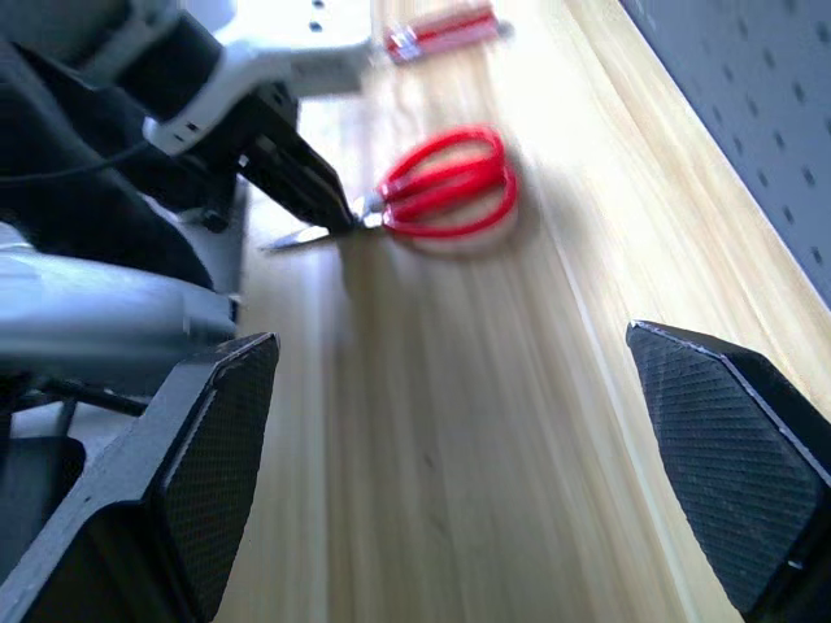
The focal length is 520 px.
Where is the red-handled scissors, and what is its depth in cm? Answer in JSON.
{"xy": [408, 195], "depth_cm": 31.8}
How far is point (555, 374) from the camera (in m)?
0.233
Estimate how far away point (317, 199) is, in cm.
29.4
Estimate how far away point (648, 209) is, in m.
0.264
